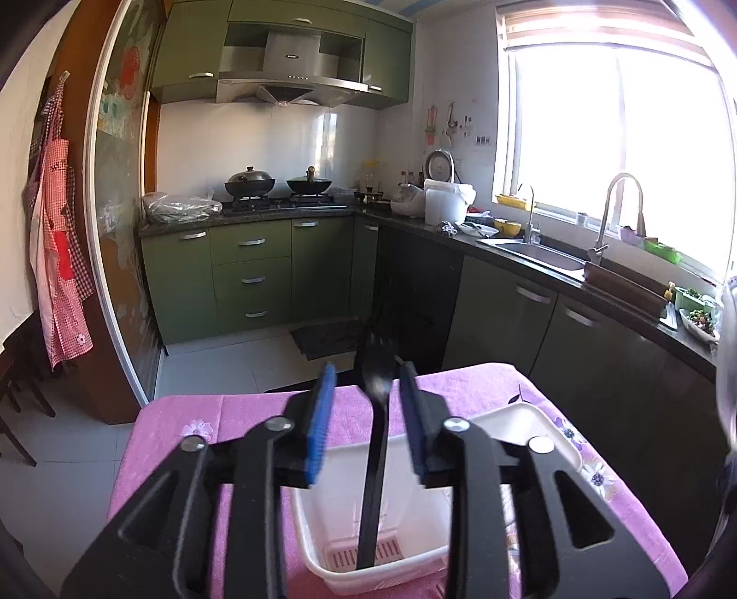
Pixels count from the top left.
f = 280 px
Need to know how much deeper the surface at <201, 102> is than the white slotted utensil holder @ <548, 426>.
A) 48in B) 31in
A

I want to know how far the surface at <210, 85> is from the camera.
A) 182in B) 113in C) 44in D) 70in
C

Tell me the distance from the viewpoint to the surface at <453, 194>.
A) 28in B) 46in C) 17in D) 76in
B

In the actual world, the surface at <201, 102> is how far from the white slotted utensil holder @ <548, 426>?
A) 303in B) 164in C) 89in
C

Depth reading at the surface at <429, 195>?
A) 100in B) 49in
B

